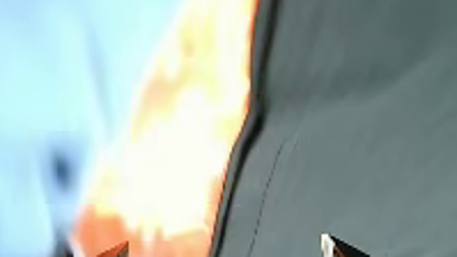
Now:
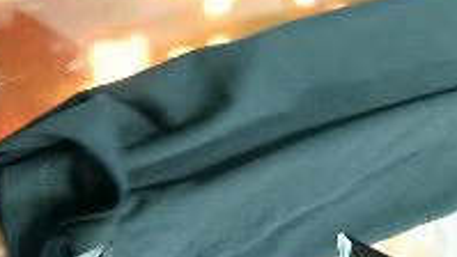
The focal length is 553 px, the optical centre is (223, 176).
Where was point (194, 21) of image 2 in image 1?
out of view
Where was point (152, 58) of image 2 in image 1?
out of view
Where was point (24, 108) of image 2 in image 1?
out of view
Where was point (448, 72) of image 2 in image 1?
out of view
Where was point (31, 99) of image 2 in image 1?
out of view
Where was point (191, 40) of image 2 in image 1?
out of view
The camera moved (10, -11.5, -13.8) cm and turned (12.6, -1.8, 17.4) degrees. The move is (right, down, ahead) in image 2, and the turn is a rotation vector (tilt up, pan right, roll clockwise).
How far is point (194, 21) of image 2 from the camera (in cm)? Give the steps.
In image 1: out of view, so can't triangulate
Estimated depth ≈ 26.7 cm
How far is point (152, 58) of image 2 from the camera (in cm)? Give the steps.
In image 1: out of view, so can't triangulate
Estimated depth ≈ 26.6 cm
